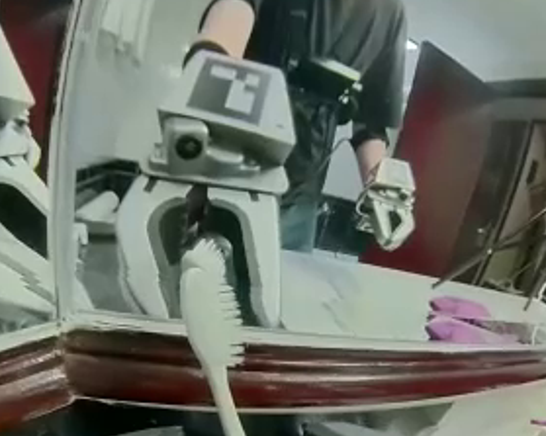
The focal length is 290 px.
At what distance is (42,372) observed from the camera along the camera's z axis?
85mm

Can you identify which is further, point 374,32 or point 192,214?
point 374,32

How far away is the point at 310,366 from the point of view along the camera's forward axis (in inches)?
5.09

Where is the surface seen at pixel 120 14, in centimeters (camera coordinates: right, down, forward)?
(-44.3, -64.8, 77.7)

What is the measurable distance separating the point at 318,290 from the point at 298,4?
0.667 metres

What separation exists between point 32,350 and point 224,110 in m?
0.176

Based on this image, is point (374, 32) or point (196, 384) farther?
point (374, 32)

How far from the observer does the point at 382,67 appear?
0.768 m

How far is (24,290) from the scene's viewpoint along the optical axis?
0.267 ft

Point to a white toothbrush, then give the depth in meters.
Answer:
[222,370], 0.102 meters

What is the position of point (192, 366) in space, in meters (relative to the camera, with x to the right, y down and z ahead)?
(-0.034, 0.064, 0.113)

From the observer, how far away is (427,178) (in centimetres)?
170.7

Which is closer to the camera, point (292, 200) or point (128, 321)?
point (128, 321)

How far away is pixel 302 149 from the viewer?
747 millimetres

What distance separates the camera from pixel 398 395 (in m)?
0.148

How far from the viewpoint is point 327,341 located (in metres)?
0.135

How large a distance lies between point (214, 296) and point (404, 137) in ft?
5.706

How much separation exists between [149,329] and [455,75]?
2.105 m
